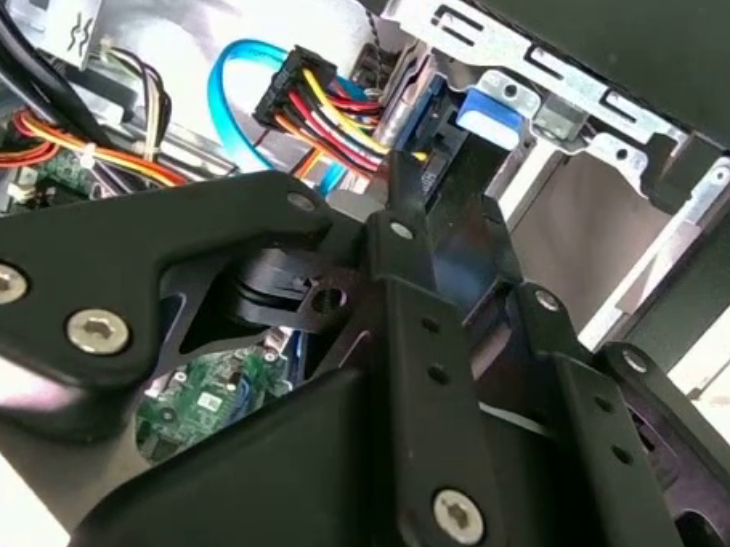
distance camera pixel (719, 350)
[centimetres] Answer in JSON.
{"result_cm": 38.7}
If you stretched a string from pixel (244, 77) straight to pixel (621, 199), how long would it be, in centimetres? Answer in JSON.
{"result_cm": 19.3}
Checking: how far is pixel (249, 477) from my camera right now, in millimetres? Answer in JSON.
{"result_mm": 68}
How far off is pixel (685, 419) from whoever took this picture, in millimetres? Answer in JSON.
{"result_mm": 107}
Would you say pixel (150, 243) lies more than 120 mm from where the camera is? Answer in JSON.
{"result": false}
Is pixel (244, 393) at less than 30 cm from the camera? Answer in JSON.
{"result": false}
